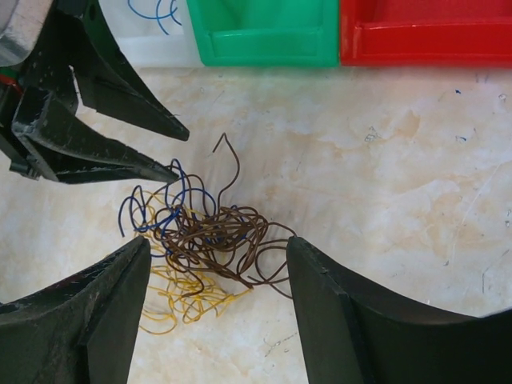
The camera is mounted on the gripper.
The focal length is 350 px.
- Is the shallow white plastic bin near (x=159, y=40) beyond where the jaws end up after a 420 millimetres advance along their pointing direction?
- no
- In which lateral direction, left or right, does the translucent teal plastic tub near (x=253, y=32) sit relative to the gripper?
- Right.
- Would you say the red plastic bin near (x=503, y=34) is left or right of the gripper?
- I'm going with right.
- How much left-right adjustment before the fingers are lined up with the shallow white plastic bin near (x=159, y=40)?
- 59 millimetres to the left, more or less.
